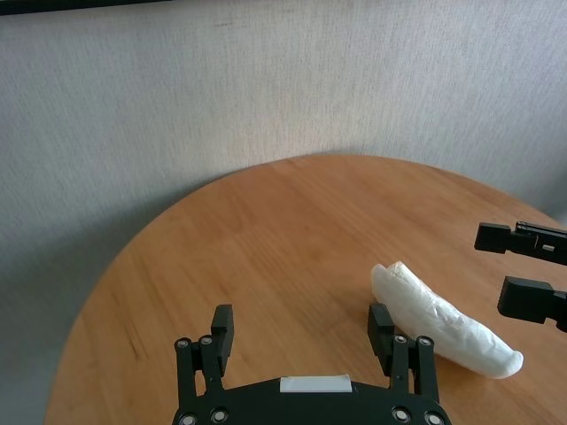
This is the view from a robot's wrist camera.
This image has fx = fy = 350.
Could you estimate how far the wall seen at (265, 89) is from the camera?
0.47m
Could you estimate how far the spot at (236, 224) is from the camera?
0.45m
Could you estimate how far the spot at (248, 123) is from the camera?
0.50m
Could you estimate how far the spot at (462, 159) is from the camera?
0.71m
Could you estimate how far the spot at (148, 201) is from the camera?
0.52m
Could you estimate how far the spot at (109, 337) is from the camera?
0.34m
